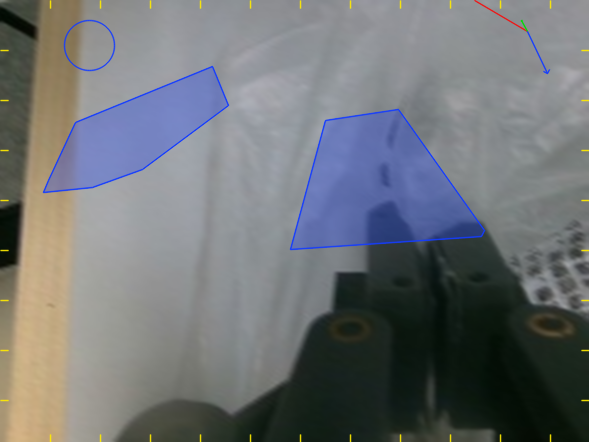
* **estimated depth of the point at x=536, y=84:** 4.2 in
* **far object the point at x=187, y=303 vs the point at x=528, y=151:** the point at x=187, y=303
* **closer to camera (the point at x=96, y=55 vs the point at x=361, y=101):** the point at x=361, y=101
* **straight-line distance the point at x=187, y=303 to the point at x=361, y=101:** 2.5 in
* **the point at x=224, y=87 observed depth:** 5.6 in
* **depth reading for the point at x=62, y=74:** 7.3 in
